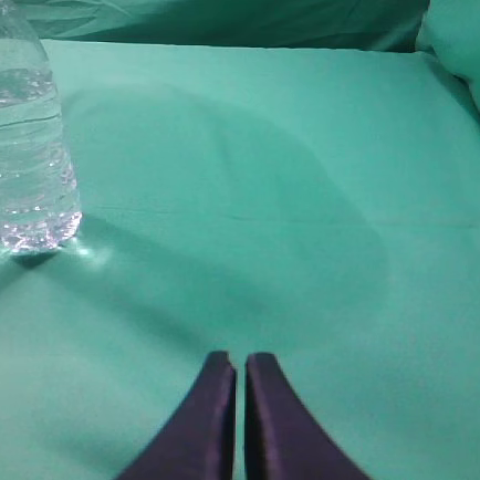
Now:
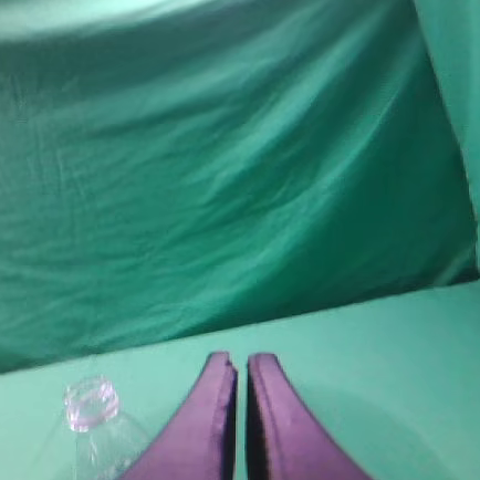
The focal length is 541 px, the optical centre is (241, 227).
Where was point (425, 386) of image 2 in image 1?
[335, 111]
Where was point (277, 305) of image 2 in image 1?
[202, 30]
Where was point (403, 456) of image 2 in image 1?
[297, 156]
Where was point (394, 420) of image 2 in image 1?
[297, 131]
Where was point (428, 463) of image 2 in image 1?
[320, 164]
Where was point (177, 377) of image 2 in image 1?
[78, 66]
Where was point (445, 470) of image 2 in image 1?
[334, 171]
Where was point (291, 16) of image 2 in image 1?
out of view
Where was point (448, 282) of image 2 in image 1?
[384, 49]
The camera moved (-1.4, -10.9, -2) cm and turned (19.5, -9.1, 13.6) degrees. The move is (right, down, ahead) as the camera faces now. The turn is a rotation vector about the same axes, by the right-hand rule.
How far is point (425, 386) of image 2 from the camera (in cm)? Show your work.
Same point in image 1: (335, 111)
Lens distortion: small
Without the rotation = (335, 111) rotated by (-19.5, 9.1, -13.6) degrees = (415, 265)
Shift in y = 265 - 386 = -121 px
Pixels from centre = 265 - 227 = 38 px
Depth = (focal length · move down - pixels from centre · move ahead) / shift = (541 · (-10.9) - 38 · (-2)) / (-121) = (-5896.9 - (-76)) / (-121) = -5820.9 / (-121) = 48.1 cm
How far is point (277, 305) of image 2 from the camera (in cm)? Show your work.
Same point in image 1: (202, 30)
Lens distortion: small
Without the rotation = (202, 30) rotated by (-19.5, 9.1, -13.6) degrees = (267, 225)
Shift in y = 225 - 305 = -80 px
Pixels from centre = 225 - 227 = -2 px
Depth = (focal length · move down - pixels from centre · move ahead) / shift = (541 · (-10.9) - (-2) · (-2)) / (-80) = (-5896.9 - 4) / (-80) = -5900.9 / (-80) = 73.8 cm
